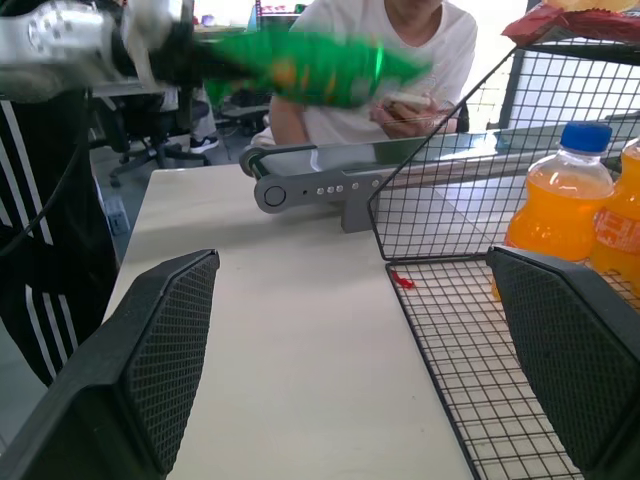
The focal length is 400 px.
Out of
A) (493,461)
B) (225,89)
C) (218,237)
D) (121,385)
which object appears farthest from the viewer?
(218,237)

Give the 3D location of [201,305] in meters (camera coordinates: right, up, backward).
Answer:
(-0.025, -0.015, -0.087)

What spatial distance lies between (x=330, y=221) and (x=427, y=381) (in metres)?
0.242

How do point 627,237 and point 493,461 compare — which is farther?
point 627,237

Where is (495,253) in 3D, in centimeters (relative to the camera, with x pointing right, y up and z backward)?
(4.5, -0.4, -9.8)

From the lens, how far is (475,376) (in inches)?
11.08

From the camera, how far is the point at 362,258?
409 mm

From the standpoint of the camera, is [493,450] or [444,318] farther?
[444,318]

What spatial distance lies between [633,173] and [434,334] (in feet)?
0.707

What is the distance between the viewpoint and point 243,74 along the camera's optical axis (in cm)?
29.1

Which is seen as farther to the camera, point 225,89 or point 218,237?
point 218,237

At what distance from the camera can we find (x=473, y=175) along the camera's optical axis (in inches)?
19.03

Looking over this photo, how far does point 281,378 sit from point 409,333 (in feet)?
0.361

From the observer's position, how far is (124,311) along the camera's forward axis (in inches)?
2.64

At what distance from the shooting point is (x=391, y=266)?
1.305 ft

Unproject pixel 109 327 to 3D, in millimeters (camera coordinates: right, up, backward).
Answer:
(-34, -14, -64)

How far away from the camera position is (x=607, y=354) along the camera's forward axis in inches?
2.42

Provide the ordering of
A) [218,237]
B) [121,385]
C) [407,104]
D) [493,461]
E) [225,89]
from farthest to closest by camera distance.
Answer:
[407,104] > [218,237] > [225,89] > [493,461] > [121,385]

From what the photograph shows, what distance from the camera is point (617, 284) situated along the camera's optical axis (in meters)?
0.342

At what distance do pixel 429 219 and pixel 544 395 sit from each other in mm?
411

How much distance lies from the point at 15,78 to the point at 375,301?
0.369 m

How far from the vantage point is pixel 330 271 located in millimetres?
389

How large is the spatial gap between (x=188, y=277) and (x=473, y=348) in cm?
28.0
